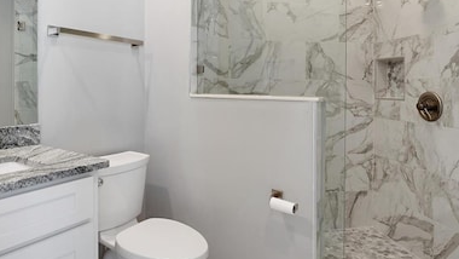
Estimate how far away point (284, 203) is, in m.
1.513
